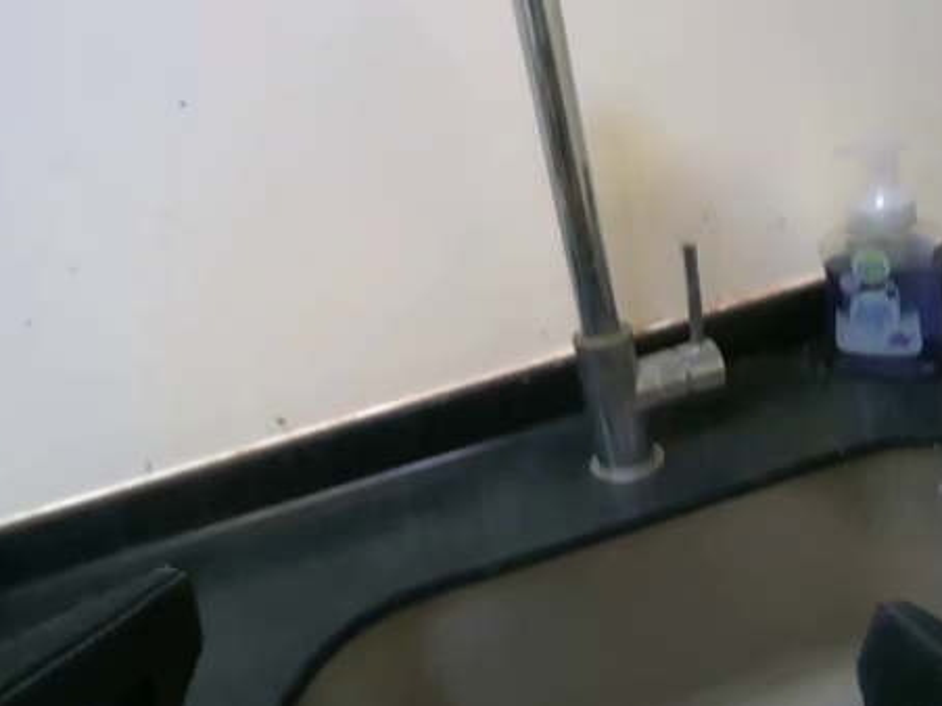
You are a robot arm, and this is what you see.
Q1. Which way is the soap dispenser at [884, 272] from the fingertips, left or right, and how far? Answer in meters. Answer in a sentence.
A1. The left/right gap between the gripper fingers and the soap dispenser at [884, 272] measures 0.184 m to the right.

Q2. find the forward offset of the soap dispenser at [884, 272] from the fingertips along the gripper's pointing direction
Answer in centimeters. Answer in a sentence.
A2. Along the gripper's pointing direction, the soap dispenser at [884, 272] lies ahead of the fingertips by 30.9 cm.

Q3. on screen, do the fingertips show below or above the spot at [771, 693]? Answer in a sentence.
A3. The fingertips appear above the spot at [771, 693] in the photo.

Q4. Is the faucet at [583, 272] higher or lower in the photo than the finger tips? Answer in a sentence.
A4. In the photo, the faucet at [583, 272] appears higher than the finger tips.

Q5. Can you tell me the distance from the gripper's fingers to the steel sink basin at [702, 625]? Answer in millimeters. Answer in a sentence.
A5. Right now, the steel sink basin at [702, 625] is 229 mm from the gripper tips.

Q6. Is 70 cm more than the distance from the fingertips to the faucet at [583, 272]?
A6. Yes

